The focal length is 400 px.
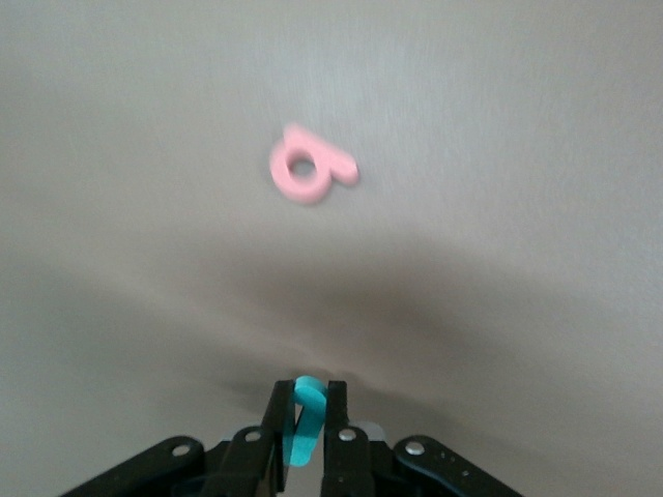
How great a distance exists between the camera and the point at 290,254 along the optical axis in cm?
17.0

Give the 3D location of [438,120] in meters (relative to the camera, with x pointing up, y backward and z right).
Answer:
(0.052, -0.158, 0.041)

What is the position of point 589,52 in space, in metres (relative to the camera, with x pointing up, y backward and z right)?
(0.075, -0.150, 0.096)

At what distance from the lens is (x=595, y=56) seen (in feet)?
0.491

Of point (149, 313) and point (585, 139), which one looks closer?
point (585, 139)

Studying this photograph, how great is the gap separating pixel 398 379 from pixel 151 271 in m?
0.118

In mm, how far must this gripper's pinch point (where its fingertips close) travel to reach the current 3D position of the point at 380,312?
48

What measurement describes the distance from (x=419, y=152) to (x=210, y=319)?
0.373 ft

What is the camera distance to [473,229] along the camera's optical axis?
0.162 meters

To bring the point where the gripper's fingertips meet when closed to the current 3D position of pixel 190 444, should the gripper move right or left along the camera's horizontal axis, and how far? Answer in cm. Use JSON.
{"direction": "left", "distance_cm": 3.0}

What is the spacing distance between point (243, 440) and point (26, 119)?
16.6 cm

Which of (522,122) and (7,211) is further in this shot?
(7,211)

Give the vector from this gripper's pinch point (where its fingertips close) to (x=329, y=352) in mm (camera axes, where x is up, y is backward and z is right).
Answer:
(19, -10, 8)

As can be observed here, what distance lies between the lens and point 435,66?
0.509ft

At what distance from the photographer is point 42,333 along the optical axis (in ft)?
0.609

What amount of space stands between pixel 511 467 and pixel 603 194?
12.2cm

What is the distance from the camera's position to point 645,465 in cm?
16.9

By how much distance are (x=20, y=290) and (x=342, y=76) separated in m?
0.174

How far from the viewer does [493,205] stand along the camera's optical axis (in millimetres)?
160

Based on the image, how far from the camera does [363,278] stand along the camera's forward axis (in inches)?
6.65

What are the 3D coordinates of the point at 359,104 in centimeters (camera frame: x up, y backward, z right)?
(5.9, -15.9, 1.0)

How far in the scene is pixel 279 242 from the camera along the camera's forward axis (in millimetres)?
170

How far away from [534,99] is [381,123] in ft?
0.193

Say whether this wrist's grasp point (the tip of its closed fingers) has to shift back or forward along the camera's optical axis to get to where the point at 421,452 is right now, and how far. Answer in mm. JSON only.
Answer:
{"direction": "back", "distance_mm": 58}
